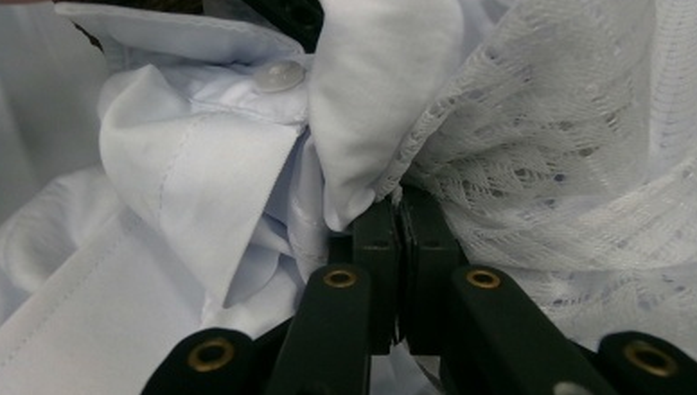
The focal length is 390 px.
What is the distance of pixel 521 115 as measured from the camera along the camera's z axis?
0.088 meters

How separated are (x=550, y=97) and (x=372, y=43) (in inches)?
1.60

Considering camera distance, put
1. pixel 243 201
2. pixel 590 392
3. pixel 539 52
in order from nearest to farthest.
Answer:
1. pixel 590 392
2. pixel 539 52
3. pixel 243 201

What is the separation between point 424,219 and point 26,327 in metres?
0.163

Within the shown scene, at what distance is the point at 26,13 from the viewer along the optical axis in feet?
0.732

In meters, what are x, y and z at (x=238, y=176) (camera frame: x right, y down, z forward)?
(-0.028, -0.005, 0.101)

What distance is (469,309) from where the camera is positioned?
6.1 centimetres

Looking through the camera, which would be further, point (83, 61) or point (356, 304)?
point (83, 61)

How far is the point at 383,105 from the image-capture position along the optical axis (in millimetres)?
83

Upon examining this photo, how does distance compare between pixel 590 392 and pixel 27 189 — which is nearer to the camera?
pixel 590 392

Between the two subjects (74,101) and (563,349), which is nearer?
(563,349)

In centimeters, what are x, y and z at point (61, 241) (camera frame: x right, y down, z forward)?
(-12.1, 1.9, 16.6)

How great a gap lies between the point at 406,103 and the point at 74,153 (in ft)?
0.638

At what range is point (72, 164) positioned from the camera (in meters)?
0.202

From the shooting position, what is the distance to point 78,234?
6.58 inches

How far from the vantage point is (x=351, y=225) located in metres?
0.097

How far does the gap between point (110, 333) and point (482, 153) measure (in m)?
0.149

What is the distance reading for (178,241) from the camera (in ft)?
0.353

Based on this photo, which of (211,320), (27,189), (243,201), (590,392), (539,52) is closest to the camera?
(590,392)

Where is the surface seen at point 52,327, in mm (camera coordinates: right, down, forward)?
(-114, 50, 151)

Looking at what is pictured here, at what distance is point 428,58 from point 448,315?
0.052 m

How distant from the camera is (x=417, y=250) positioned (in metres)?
0.076

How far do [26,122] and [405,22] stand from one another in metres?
0.221
